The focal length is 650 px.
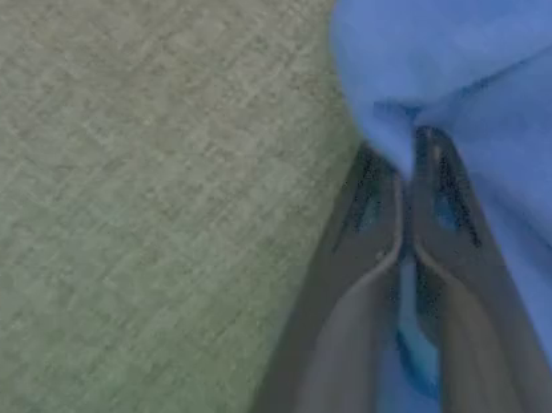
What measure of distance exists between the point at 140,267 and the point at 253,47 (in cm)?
3.3

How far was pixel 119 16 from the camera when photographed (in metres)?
0.08

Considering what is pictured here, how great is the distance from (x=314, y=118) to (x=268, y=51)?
0.035 ft

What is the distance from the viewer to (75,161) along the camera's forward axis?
0.292 ft

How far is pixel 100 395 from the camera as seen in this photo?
9.8 cm

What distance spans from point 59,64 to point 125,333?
3.7 cm

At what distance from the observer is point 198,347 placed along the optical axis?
95 millimetres

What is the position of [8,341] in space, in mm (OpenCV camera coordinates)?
(-35, 17, 96)

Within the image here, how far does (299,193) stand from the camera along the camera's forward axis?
3.47 inches

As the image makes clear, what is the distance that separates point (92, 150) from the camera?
8.9cm

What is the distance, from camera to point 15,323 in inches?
3.76

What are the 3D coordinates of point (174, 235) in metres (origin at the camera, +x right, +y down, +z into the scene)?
(-0.013, 0.003, 0.091)

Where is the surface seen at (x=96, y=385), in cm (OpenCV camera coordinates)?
(-2.4, 2.4, 9.7)

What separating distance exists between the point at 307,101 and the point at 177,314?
0.03 m

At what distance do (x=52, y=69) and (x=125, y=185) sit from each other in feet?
0.06

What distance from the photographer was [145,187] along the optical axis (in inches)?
3.52

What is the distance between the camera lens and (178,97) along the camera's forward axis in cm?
8.6
